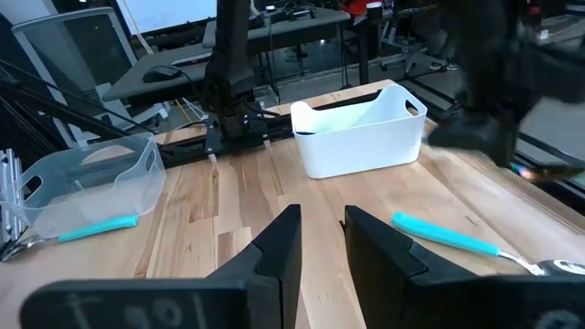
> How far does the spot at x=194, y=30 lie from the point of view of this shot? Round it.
It's roughly 266 centimetres from the lens.
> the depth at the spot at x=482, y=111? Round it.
30 centimetres.
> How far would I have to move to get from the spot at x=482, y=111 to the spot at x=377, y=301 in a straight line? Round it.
About 29 centimetres.
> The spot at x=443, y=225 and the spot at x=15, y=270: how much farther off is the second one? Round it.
by 6 centimetres
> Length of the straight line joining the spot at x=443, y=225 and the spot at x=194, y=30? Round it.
Best guess: 286 centimetres.
